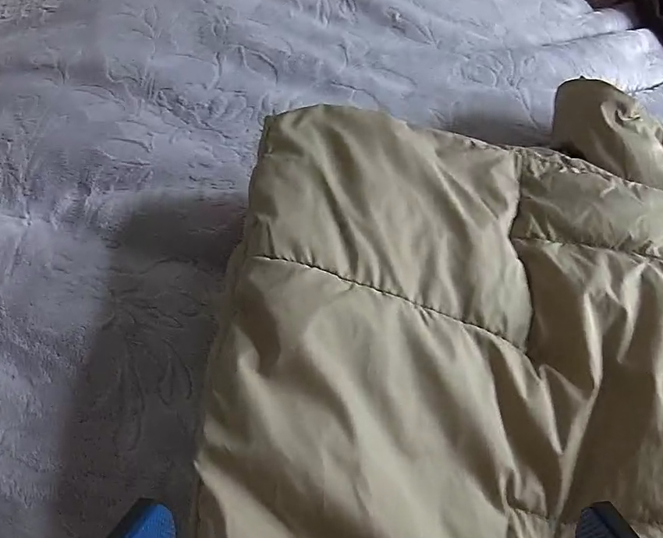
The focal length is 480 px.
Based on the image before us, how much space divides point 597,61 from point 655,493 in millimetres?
372

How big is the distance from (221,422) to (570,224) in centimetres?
15.3

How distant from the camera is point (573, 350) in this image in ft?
0.507

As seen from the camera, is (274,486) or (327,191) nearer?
(274,486)

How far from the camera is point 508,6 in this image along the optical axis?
0.382m

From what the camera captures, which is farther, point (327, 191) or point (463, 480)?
point (327, 191)

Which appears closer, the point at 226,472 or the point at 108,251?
the point at 226,472

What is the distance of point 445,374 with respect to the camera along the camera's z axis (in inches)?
5.71

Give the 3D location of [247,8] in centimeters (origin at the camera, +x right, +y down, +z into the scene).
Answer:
(-6.8, -20.7, 33.1)

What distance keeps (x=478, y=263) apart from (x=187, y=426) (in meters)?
0.137

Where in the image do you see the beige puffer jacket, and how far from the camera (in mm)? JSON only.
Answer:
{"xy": [525, 393], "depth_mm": 147}

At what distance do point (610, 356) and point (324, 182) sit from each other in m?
0.123

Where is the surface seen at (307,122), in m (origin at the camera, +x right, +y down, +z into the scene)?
(-0.010, -0.060, 0.187)

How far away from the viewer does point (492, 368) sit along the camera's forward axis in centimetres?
15.1

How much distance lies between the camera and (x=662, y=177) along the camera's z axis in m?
0.225

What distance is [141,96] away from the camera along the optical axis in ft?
0.909

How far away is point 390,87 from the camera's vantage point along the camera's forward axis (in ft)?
0.978

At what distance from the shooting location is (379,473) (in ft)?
0.413
